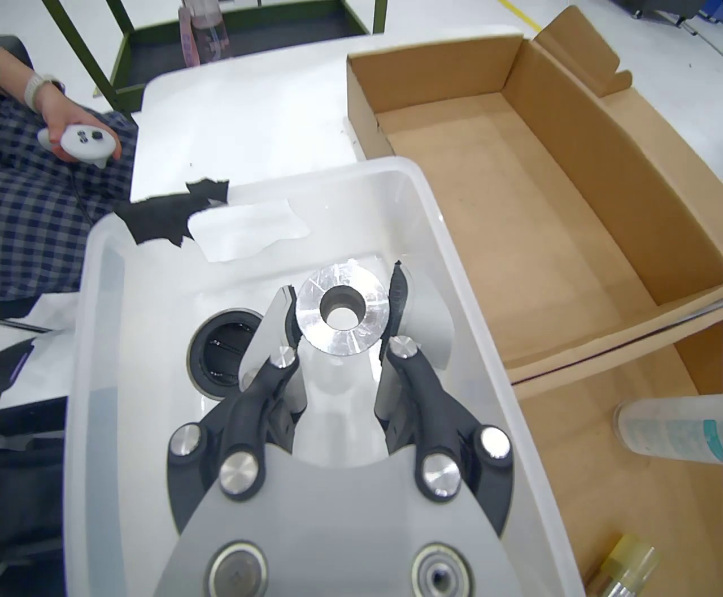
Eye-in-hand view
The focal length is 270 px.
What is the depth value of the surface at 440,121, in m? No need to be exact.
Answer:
roughly 0.31m
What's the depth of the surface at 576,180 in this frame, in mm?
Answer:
roughly 267mm
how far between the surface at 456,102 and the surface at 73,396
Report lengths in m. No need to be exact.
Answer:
roughly 0.44m
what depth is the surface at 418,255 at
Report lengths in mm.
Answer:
roughly 170mm
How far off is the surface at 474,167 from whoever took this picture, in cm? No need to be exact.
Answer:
roughly 29cm
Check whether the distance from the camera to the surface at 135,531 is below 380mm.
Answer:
yes
